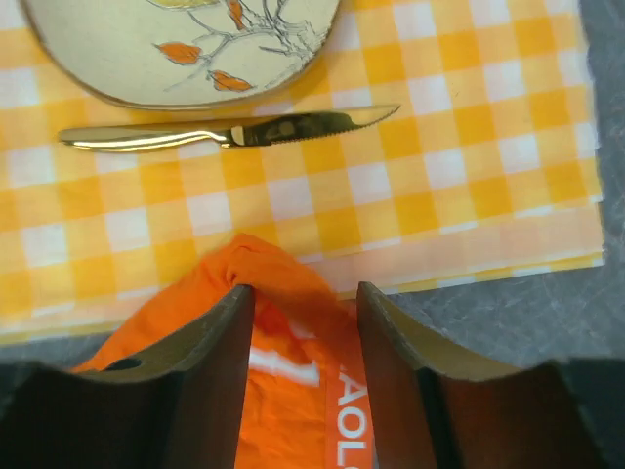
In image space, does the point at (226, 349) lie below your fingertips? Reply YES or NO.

YES

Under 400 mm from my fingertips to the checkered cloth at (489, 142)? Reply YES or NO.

YES

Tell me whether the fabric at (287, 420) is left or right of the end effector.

left

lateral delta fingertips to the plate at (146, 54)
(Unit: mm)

99 mm to the left

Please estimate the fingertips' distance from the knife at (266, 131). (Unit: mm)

about 134 mm

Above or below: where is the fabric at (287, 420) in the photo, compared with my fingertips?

below

